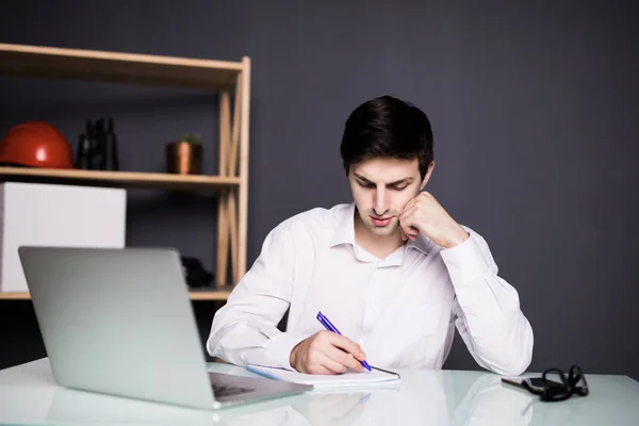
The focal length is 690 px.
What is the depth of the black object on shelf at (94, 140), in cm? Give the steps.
Edge pixels: (101, 117), (100, 170)
Actual span ~ 20.1 cm
Span in the image = sqrt((101 - 100)**2 + (170 - 117)**2) = 53 px
Depth = focal length * actual span / span in the image = 690 * 20.1 / 53 = 261.7 cm
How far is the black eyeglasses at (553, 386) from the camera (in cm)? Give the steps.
Edge pixels: (522, 386), (584, 374)
Actual span ~ 11.1 cm
Span in the image = sqrt((584 - 522)**2 + (386 - 374)**2) = 63 px
Depth = focal length * actual span / span in the image = 690 * 11.1 / 63 = 121.6 cm
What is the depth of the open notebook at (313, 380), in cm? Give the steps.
Edge pixels: (252, 372), (399, 375)
Actual span ~ 26.9 cm
Span in the image = sqrt((399 - 252)**2 + (375 - 372)**2) = 147 px
Depth = focal length * actual span / span in the image = 690 * 26.9 / 147 = 126.3 cm
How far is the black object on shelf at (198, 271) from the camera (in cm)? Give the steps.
Edge pixels: (185, 277), (214, 277)
Actual span ~ 11.3 cm
Span in the image = 214 - 185 = 29 px
Depth = focal length * actual span / span in the image = 690 * 11.3 / 29 = 268.9 cm
